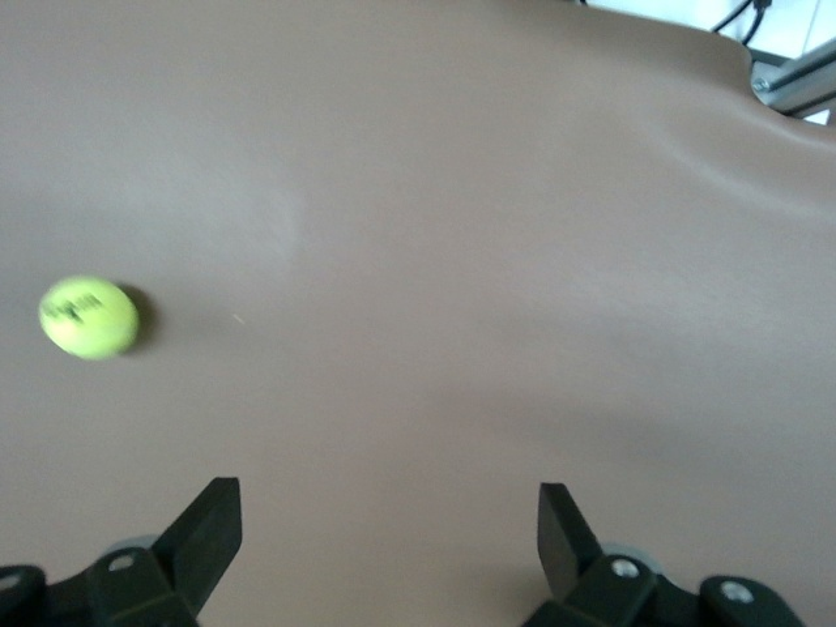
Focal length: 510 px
Prompt: Teleop question: on the wrist feed, do I drive up or down to aim at the tennis ball at [88, 316]?
Response: up

Prompt: The tennis ball at [88, 316] right of the gripper?
Response: No

Prompt: Compute the distance along the gripper's forward axis from the finger tips to the tennis ball at [88, 316]. Use cm. Round it.
Response: 26

